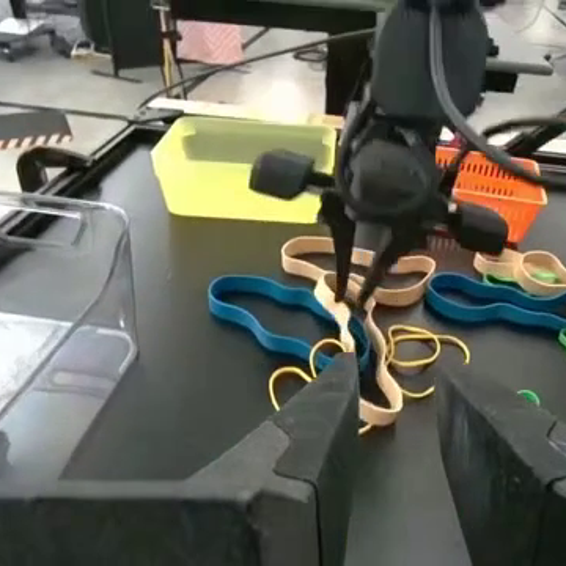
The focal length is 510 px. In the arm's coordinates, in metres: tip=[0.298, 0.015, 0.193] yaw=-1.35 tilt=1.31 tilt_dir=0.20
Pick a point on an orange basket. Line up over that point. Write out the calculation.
Orange basket: pixel (516, 205)
Going straight down, the gripper lands: below the picture
Error right in the picture ≈ 0.165 m
Error up in the picture ≈ 0.396 m
Picture right, in the arm's axes = (cos(yaw), sin(yaw)) = (cos(-1.35), sin(-1.35)) = (0.219, -0.976)
Picture up, in the arm's axes = (-sin(yaw), cos(yaw)) = (0.976, 0.219)
Move = error right × picture right + error up × picture up = 0.165 × (0.219, -0.976) + 0.396 × (0.976, 0.219) = (0.423, -0.074) m
Target = tip + move = (0.298, 0.015) + (0.423, -0.074) = (0.721, -0.059) m
Length of the move = √(0.423² + (-0.074)²) = 0.429 m
Lined up before the move (within 0.02 m)? 0.429 ≥ 0.02, so no
